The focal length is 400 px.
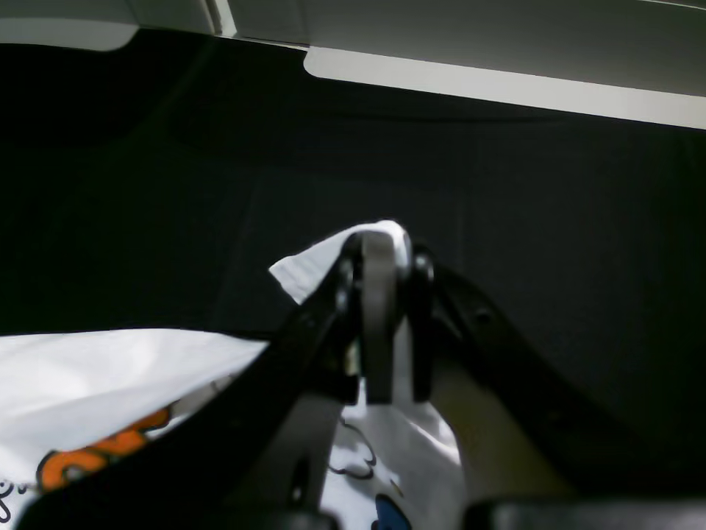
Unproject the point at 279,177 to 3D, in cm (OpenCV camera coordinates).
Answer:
(-7.2, -8.8, 41.6)

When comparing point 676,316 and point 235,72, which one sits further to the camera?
point 235,72

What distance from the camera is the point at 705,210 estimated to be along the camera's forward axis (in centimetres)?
38.5

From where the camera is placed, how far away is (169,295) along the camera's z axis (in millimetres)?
360

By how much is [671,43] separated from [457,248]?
339 mm

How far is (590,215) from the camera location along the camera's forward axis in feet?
1.269

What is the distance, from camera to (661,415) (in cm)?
30.2

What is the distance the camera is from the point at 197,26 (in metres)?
0.512

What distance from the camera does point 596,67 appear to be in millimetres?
450

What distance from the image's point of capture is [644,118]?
1.447ft

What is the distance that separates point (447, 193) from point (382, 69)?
0.194m

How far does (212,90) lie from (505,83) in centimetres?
34.4

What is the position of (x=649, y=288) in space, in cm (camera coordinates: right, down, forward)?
(27.9, 2.2, 35.2)

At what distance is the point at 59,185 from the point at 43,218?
0.039 metres

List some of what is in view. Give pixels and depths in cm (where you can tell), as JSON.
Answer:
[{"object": "shirt", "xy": [31, 382]}, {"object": "white strip", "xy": [524, 88], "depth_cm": 47.1}]

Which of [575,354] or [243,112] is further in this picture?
[243,112]

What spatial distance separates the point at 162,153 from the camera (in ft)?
1.412
